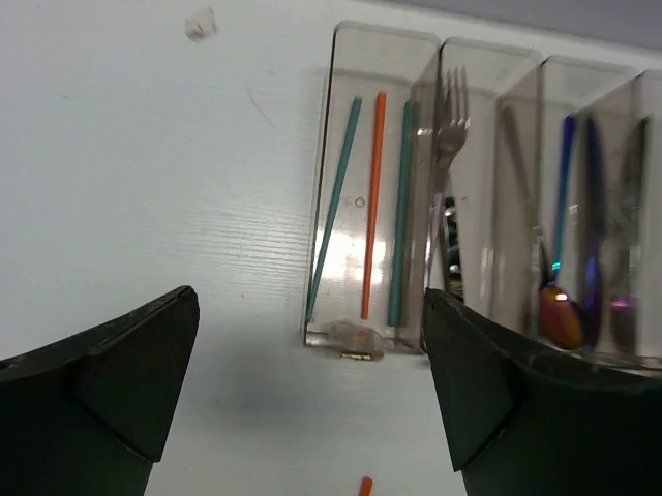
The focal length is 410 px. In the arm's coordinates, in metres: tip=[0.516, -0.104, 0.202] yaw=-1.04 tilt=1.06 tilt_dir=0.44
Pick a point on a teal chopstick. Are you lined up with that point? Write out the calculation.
Teal chopstick: at (353, 123)
Spot straight below the gripper: (283, 309)
Gap right in the picture ≈ 0.055 m
Gap up in the picture ≈ 0.155 m
Picture right, in the arm's axes = (cos(yaw), sin(yaw)) = (cos(-1.04), sin(-1.04)) = (0.506, -0.862)
Picture up, in the arm's axes = (-sin(yaw), cos(yaw)) = (0.862, 0.506)
Move = gap right * picture right + gap up * picture up = 0.055 * (0.506, -0.862) + 0.155 * (0.862, 0.506) = (0.161, 0.031) m
Target = tip + move = (0.516, -0.104) + (0.161, 0.031) = (0.677, -0.073) m
Distance to move = sqrt(0.161^2 + 0.031^2) = 0.164 m
Lined up (within 0.02 m)? 0.164 >= 0.02, so no
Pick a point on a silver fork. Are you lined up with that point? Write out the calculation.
Silver fork: at (453, 129)
Spot straight below the gripper: (283, 309)
Gap right in the picture ≈ 0.135 m
Gap up in the picture ≈ 0.148 m
Picture right, in the arm's axes = (cos(yaw), sin(yaw)) = (cos(-1.04), sin(-1.04)) = (0.506, -0.862)
Picture up, in the arm's axes = (-sin(yaw), cos(yaw)) = (0.862, 0.506)
Move = gap right * picture right + gap up * picture up = 0.135 * (0.506, -0.862) + 0.148 * (0.862, 0.506) = (0.196, -0.041) m
Target = tip + move = (0.516, -0.104) + (0.196, -0.041) = (0.712, -0.145) m
Distance to move = sqrt(0.196^2 + (-0.041)^2) = 0.200 m
Lined up (within 0.02 m)? 0.200 >= 0.02, so no
